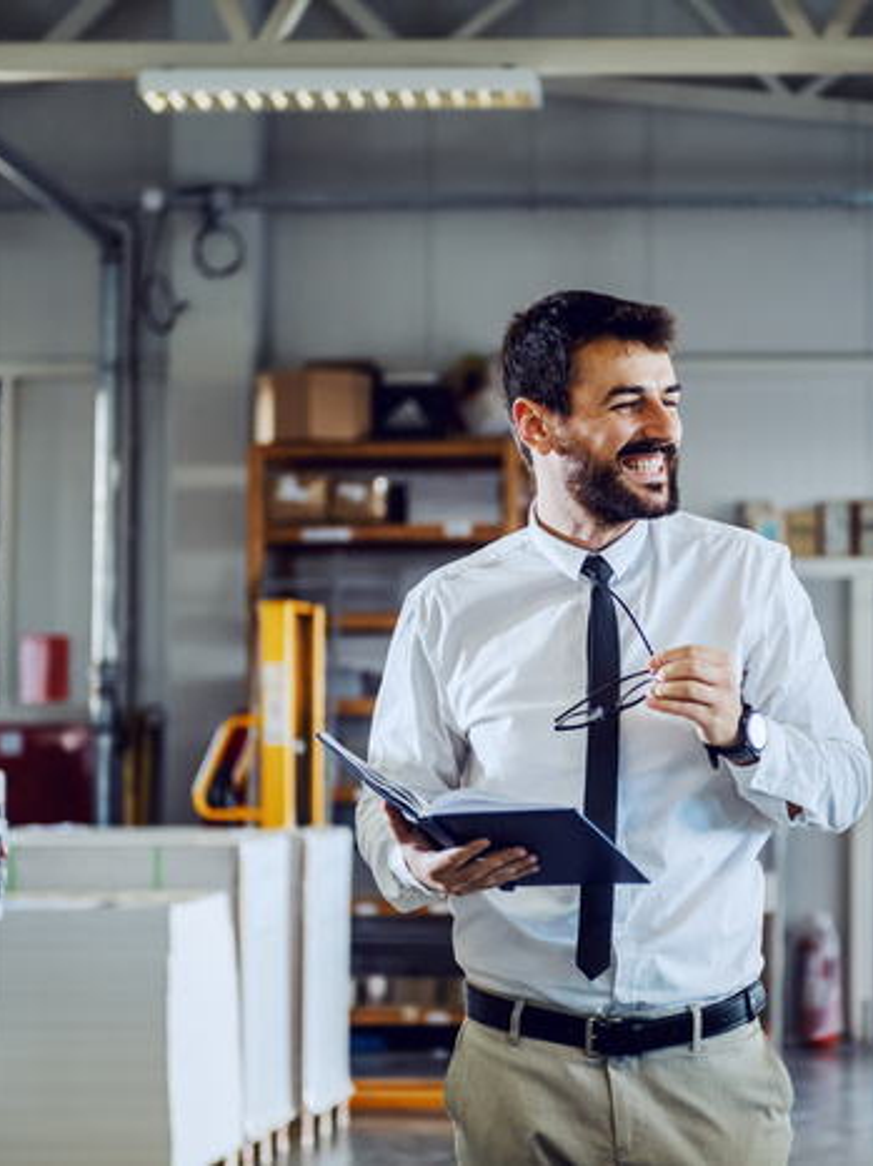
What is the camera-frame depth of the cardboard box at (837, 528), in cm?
856.2
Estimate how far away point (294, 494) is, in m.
8.008
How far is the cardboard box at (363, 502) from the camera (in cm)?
795.3
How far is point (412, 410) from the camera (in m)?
8.109
